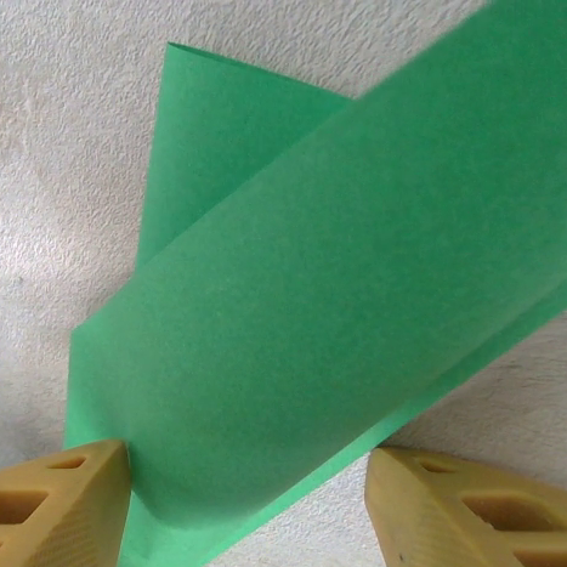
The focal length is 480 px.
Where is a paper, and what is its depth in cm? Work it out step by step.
Pixel: (353, 305)
Opposite edges: (205, 52), (444, 393)
Size in the image = √((444 − 205)² + (393 − 52)²) = 416 px
Physical size ≈ 6.4 cm
Distance from the camera = focal length × physical size ÷ size in the image = 480 × 6.4 ÷ 416 = 7.4 cm
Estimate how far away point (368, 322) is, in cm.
7.1
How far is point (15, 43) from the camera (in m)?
0.082
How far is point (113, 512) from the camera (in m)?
0.086
